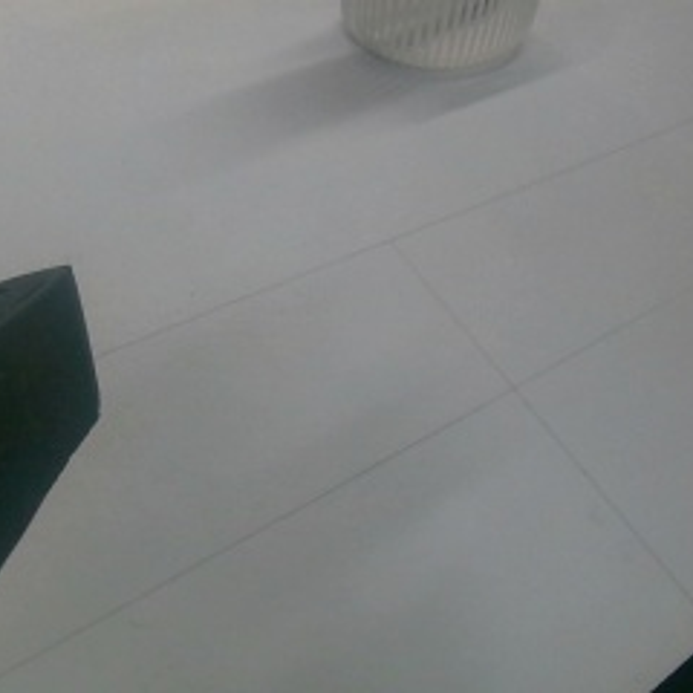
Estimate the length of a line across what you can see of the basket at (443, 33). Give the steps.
Real size ≈ 11.0 cm
Edges: (347, 36), (526, 36)
Size in the image = 526 - 347 = 179 px
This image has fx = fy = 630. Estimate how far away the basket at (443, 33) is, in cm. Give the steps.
Distance = focal length * real size / size in the image = 630 * 11.0 / 179 = 38.7 cm
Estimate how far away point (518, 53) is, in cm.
40.2
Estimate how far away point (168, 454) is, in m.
0.22
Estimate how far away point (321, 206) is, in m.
0.30
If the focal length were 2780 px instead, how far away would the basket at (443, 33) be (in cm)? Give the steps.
Distance = focal length * real size / size in the image = 2780 * 11.0 / 179 = 170.8 cm
